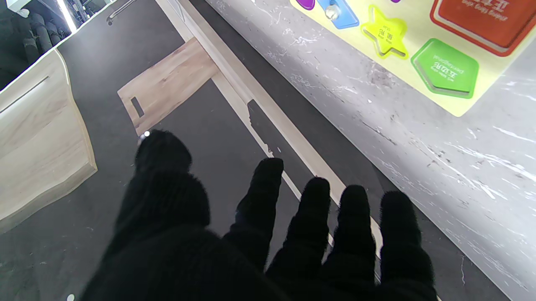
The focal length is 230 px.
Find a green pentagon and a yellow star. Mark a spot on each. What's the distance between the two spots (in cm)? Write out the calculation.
Green pentagon: pixel (446, 69), depth ≈ 16.1 cm
Yellow star: pixel (385, 35), depth ≈ 18.6 cm
Offset in the image plane ≈ 4.7 cm
Depth offset = 18.6 - 16.1 = 2.5 cm
Distance = √(offset in the image plane² + depth offset²) = √(4.7² + 2.5²) = 5.3 cm
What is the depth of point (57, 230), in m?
0.574
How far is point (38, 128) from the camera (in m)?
0.671
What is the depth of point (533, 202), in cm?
17.8
